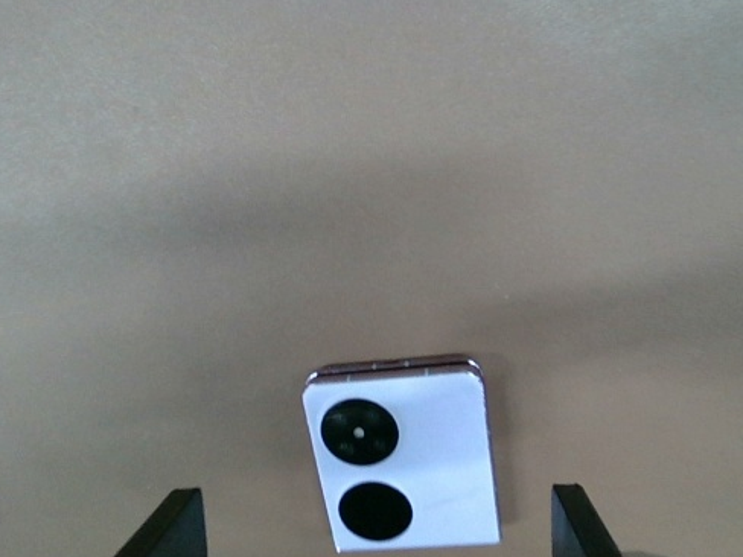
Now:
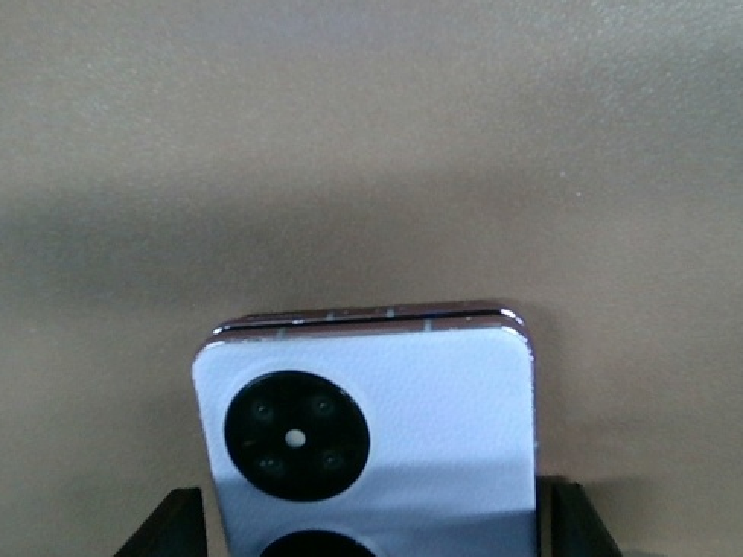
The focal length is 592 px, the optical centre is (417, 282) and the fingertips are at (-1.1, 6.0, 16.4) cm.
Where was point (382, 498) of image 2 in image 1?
[406, 464]
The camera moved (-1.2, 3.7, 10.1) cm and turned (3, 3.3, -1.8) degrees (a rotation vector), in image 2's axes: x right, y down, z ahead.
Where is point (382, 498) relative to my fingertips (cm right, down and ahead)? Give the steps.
In image 1: (406, 464)
Lens distortion: small, but the point shifts too little to triangulate reliably
Depth by eye ≈ 12.6 cm
Right of the camera = (x − centre x) × depth ÷ focal length = (382 − 417) × 12.6 ÷ 592 = -0.7 cm
Down from the camera = (y − centre y) × depth ÷ focal length = (498 − 282) × 12.6 ÷ 592 = 4.6 cm
Offset = (right, down, depth) − fingertips = (-0.7, 4.6, 12.6) − (-1.1, 6.0, 16.4) = (0.4, -1.4, -3.8) cm
Between the fingers? maybe
